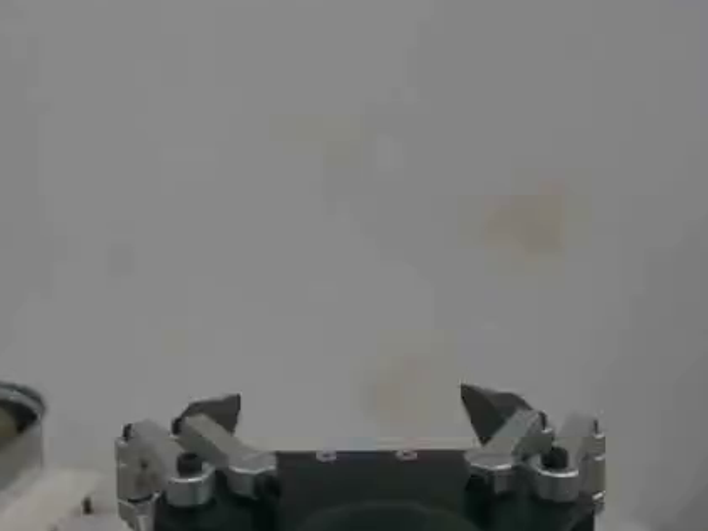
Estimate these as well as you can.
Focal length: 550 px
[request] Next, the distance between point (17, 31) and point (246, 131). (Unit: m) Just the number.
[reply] 0.280
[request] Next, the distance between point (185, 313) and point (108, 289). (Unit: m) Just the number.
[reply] 0.093
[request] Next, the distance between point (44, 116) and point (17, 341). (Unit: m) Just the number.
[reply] 0.261
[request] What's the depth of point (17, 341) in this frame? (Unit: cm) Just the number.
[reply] 61.8
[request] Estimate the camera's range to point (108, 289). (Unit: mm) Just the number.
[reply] 605
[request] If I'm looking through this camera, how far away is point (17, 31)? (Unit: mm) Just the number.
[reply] 580
